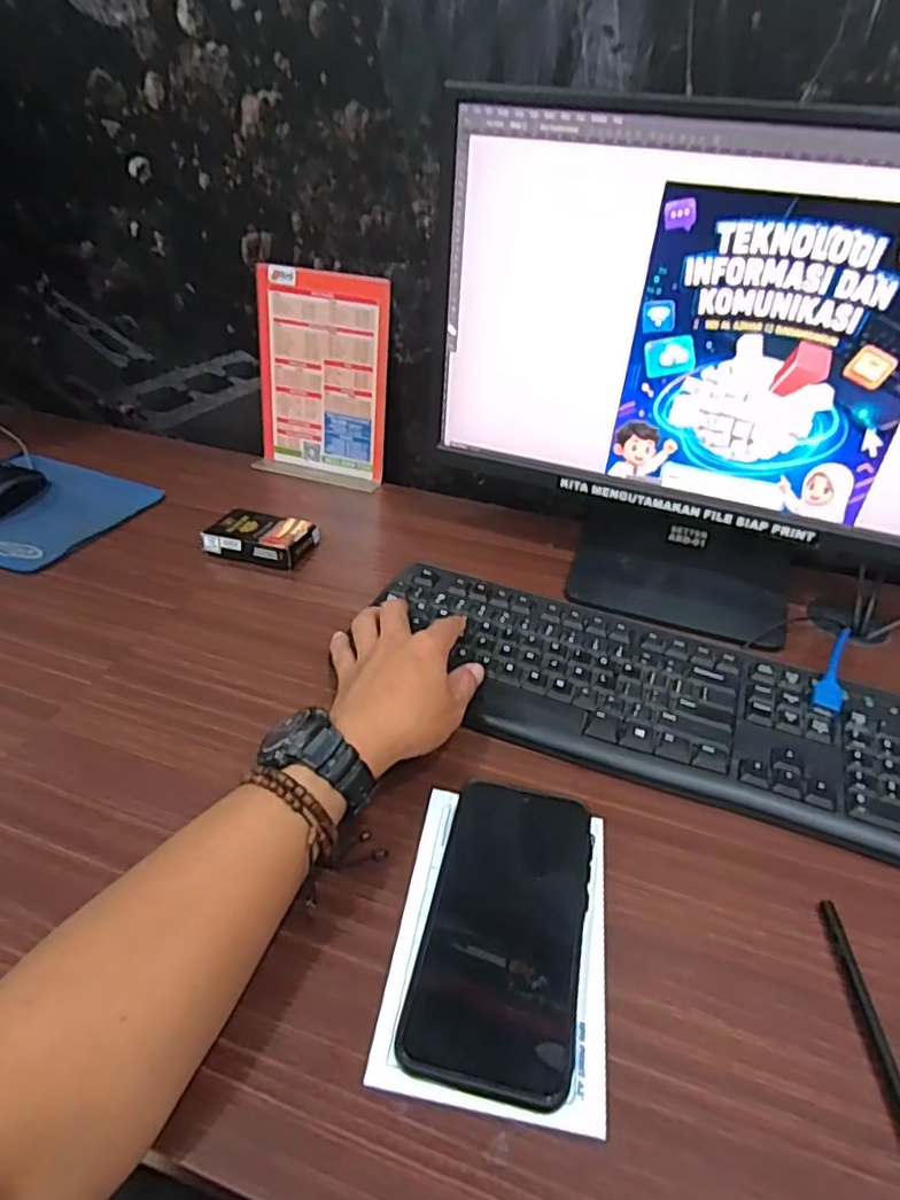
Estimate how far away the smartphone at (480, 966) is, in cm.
35.9
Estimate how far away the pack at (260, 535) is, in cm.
64.5
